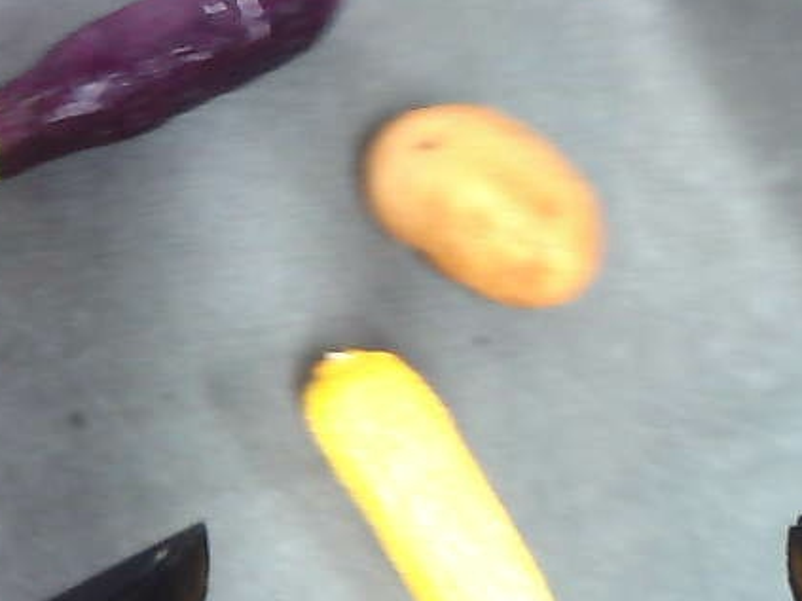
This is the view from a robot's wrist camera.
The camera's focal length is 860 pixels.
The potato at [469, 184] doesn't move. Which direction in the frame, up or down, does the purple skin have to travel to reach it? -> down
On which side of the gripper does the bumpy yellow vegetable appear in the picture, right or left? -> left
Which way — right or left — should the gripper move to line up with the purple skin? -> left
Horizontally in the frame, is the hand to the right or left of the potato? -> right
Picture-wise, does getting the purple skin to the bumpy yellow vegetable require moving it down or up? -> down
